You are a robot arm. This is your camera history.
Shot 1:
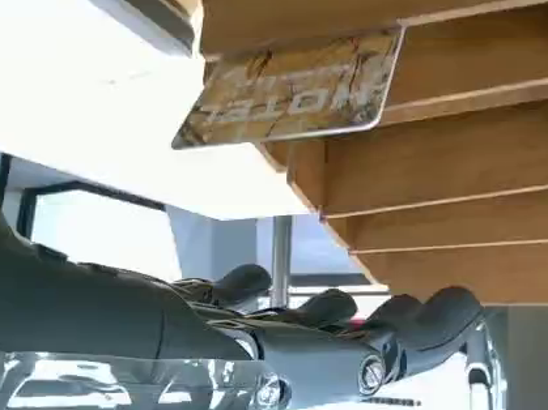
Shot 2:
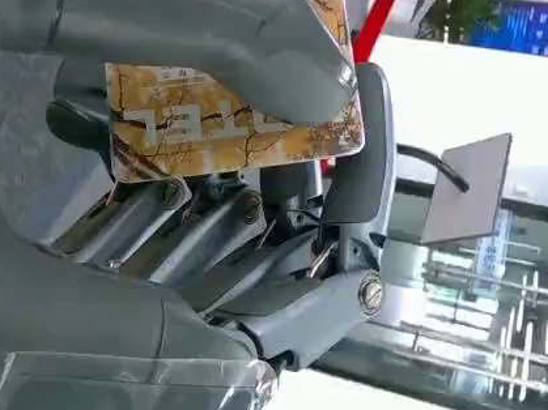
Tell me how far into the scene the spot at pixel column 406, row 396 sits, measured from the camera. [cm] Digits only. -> 293.4
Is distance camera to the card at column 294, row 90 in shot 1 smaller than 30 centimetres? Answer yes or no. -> Yes.
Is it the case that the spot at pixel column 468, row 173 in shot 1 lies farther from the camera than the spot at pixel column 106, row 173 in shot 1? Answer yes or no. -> No.
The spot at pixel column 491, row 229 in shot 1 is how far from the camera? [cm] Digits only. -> 19.9
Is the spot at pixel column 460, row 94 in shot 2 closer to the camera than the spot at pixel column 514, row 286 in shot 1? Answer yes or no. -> No.
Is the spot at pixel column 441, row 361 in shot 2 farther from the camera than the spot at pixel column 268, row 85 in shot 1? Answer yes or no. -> Yes.
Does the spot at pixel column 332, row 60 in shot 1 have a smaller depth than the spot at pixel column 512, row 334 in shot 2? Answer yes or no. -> Yes.
